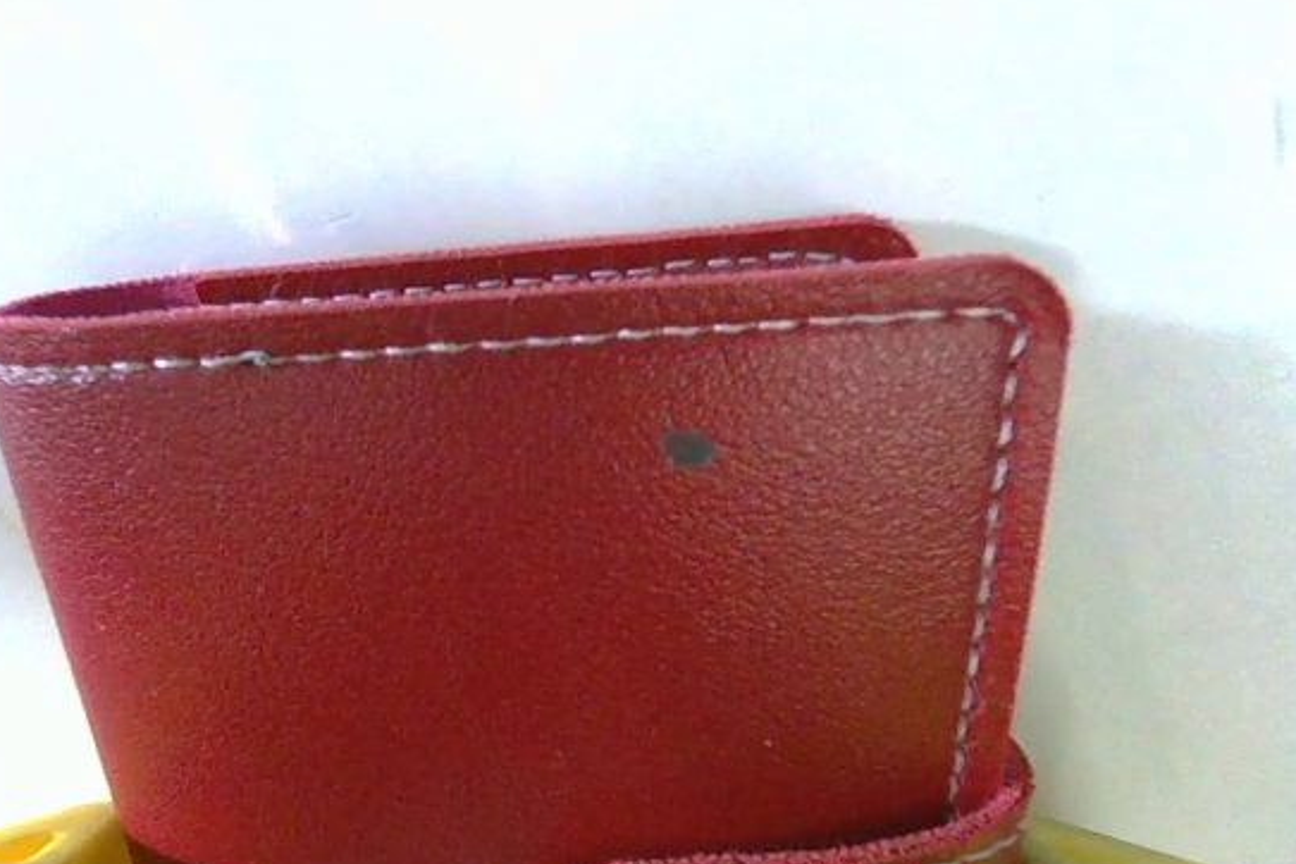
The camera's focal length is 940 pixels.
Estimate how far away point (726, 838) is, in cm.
6.9
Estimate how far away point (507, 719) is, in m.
0.067
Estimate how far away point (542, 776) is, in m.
0.068
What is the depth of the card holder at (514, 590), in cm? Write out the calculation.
Physical size ≈ 6.9 cm
Edges: (68, 653), (1022, 653)
Apparent size = 1022 − 68 = 954 px
Depth = focal length × physical size ÷ apparent size = 940 × 6.9 ÷ 954 = 6.8 cm
